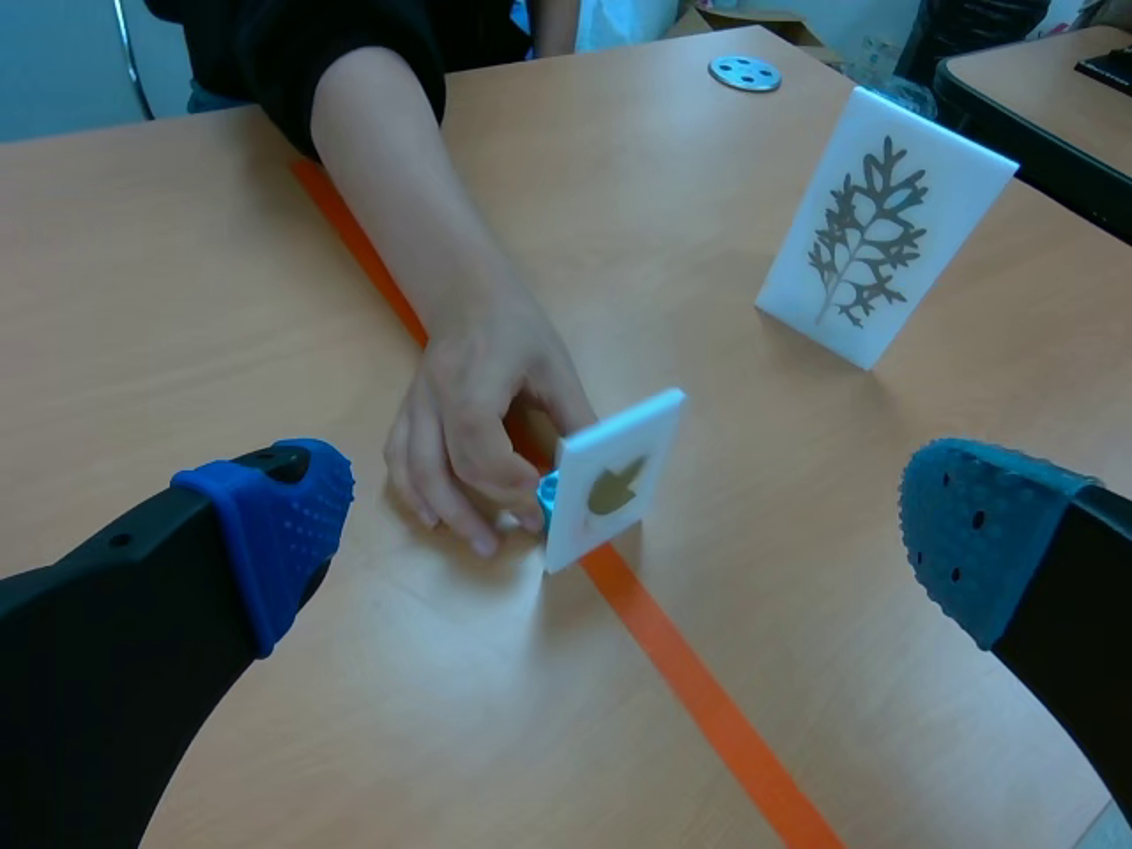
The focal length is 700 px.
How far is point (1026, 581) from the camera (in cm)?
8.6
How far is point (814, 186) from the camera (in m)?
0.418
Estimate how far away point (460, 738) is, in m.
0.283
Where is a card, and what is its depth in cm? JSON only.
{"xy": [902, 186], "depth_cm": 38.5}
